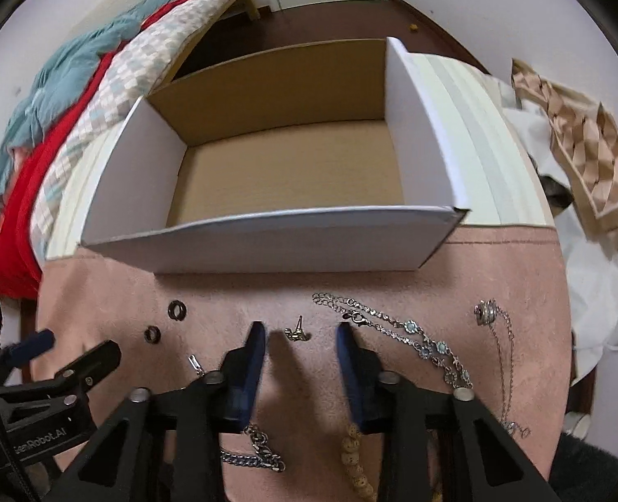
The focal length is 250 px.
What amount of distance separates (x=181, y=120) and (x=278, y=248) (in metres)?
0.151

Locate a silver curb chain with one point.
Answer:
[256, 454]

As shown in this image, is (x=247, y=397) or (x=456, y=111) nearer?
(x=247, y=397)

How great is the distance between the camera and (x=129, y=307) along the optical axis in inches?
6.28

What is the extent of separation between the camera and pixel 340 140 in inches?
6.63

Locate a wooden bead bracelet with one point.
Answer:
(356, 463)

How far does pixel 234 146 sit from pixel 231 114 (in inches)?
1.06

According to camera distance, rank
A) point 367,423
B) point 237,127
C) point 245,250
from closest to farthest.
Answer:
1. point 367,423
2. point 245,250
3. point 237,127

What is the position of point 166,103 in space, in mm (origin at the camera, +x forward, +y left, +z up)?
(147, 106, 114)

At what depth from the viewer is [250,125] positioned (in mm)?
179

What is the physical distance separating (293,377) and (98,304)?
188mm

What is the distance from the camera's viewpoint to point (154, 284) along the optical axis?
0.161 metres

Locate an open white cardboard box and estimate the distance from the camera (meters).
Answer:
(285, 244), 0.099 meters

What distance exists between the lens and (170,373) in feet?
0.450

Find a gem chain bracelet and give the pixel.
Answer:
(405, 335)

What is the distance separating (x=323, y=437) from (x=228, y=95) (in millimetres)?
224

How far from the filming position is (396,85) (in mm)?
116

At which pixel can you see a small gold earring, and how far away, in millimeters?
(295, 334), 133 millimeters

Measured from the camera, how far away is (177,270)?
0.148 m

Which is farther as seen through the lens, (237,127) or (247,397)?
(237,127)

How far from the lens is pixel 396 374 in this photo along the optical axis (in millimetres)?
75

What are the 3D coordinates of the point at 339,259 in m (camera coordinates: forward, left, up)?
(0.116, -0.014, -0.004)

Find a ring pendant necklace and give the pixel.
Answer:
[486, 314]
